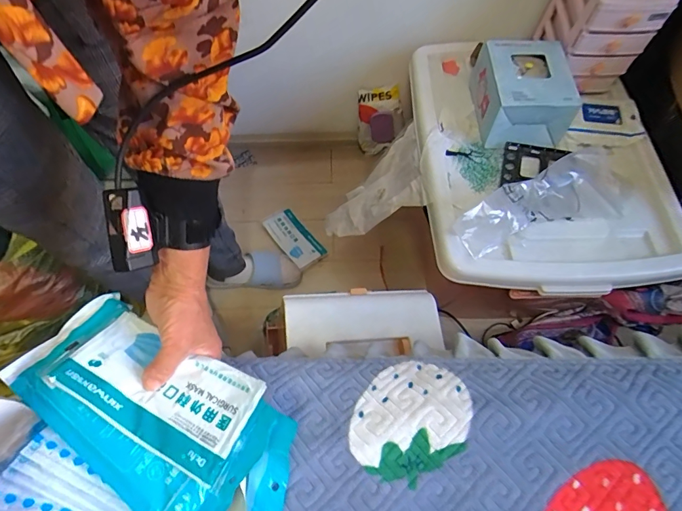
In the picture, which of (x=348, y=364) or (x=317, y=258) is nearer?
(x=348, y=364)

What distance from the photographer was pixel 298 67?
1.185m

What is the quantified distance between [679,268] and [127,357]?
834mm

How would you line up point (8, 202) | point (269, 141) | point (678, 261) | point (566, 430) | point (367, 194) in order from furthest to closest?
point (269, 141)
point (367, 194)
point (678, 261)
point (8, 202)
point (566, 430)

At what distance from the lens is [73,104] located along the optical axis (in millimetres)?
247

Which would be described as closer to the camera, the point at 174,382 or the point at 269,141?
the point at 174,382

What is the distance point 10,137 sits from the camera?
1.555 ft

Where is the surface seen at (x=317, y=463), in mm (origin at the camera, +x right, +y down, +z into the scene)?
(-24, 205, 403)

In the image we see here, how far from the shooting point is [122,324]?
0.427 meters

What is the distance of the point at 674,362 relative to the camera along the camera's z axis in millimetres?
459

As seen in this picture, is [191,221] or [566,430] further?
[566,430]

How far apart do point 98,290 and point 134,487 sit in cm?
66.7

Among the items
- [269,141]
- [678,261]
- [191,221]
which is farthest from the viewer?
[269,141]

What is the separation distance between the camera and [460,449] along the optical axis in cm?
40.8

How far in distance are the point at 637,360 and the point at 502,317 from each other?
60.6 cm

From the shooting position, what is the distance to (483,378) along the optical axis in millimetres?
454

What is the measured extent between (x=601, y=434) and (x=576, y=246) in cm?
41.5

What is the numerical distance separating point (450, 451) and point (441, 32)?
859 millimetres

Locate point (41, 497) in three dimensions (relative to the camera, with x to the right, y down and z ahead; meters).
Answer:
(-0.256, 0.207, 0.350)

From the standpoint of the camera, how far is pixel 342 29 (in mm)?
1089

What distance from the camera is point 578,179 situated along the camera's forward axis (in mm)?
726

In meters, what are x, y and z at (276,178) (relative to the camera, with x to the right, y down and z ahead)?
(-0.205, -0.245, 1.300)

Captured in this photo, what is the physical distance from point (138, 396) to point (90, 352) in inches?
2.74
